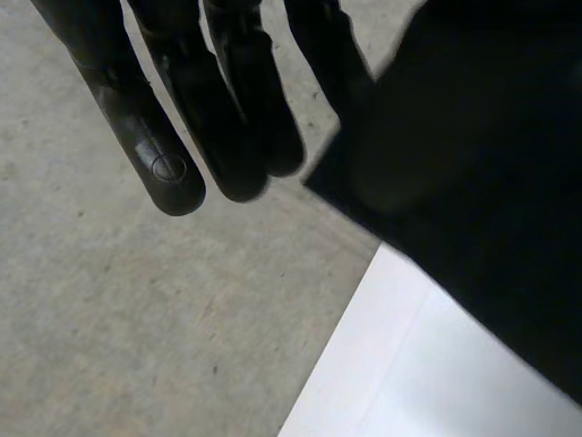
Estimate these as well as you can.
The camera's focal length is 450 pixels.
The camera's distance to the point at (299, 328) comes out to 53 centimetres.
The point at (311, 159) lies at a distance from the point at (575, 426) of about 41 centimetres.
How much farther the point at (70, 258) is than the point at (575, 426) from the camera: 30 centimetres.
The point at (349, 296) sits 54 centimetres from the camera.
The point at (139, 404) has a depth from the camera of 49 centimetres.
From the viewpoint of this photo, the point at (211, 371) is 50 centimetres away.
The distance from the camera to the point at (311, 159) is 55 centimetres.
